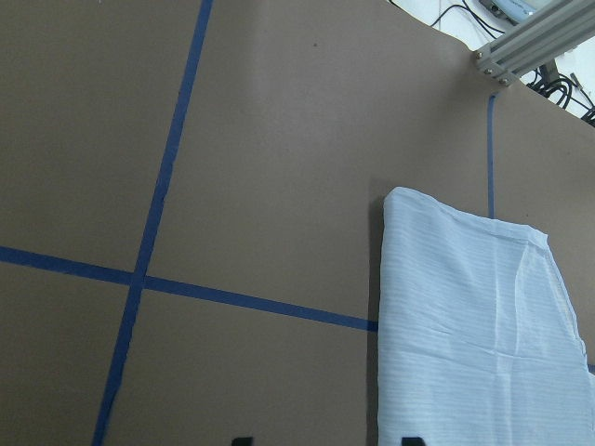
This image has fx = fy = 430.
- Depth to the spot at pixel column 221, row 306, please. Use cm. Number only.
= 35.1
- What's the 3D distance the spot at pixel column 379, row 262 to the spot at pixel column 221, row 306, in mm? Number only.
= 174
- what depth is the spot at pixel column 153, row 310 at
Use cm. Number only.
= 32.5
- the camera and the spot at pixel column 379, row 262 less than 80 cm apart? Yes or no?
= Yes.
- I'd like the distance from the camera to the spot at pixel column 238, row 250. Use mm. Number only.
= 369
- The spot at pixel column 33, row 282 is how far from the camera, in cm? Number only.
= 29.2
